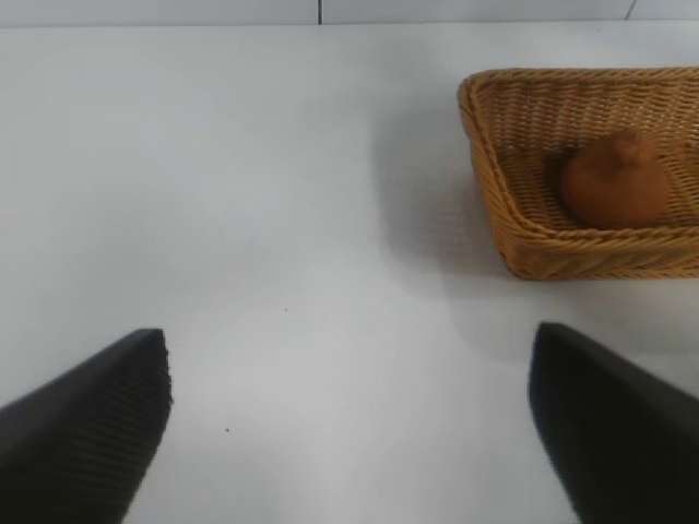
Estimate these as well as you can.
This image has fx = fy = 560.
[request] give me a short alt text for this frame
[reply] A wicker basket holding a round brown object sits on a white surface, with dark gripper fingers at the lower corners.
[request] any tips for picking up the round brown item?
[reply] Come in from above and grip it gently around its sides, keeping clear of the woven rim.
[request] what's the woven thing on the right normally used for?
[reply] Holding or carrying items
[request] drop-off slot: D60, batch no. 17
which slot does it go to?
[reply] D60
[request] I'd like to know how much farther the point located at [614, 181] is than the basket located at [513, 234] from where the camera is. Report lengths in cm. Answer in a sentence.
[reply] The point located at [614, 181] is more remote from the camera than the basket located at [513, 234] by 7.3 cm.
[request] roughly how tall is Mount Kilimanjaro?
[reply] About 5,895 m
